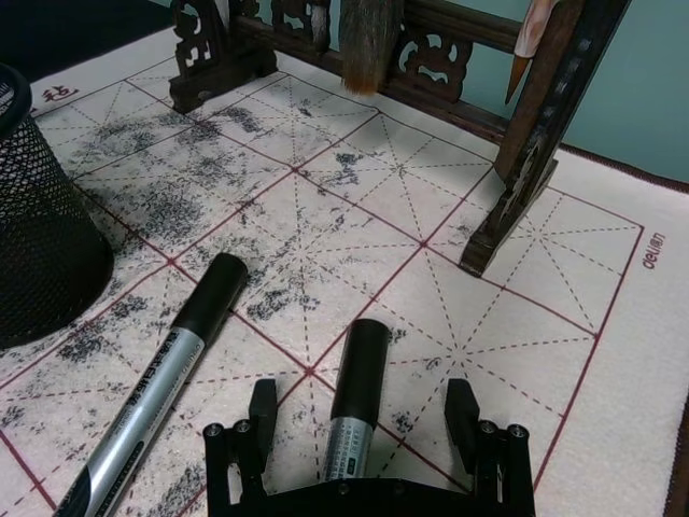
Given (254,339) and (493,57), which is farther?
(493,57)

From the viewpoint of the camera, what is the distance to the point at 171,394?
0.575 ft

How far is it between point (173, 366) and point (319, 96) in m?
0.25

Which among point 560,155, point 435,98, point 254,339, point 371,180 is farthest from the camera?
point 560,155

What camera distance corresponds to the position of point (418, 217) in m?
0.26

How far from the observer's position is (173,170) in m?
0.28

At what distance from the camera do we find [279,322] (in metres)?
0.21

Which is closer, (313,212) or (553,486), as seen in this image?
(553,486)

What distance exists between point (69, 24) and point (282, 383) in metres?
0.46

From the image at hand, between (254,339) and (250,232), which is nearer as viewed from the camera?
(254,339)

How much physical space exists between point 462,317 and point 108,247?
0.636 ft

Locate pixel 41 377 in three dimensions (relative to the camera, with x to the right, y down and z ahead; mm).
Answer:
(-134, 53, 187)

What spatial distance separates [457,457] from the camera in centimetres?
17.1

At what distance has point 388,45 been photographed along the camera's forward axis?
21.9cm

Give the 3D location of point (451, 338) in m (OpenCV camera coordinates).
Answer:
(0.053, 0.039, 0.205)

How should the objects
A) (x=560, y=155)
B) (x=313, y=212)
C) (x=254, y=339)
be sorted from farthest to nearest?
(x=560, y=155)
(x=313, y=212)
(x=254, y=339)

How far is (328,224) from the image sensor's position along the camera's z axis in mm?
253

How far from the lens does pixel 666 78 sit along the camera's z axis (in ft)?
0.85

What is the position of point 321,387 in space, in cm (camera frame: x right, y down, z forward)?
(-0.9, 5.7, 18.9)

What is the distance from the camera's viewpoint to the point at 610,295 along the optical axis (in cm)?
22.4

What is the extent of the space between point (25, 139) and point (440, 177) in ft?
0.74

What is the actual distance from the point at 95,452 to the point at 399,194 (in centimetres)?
20.8

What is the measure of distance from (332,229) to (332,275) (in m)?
0.03
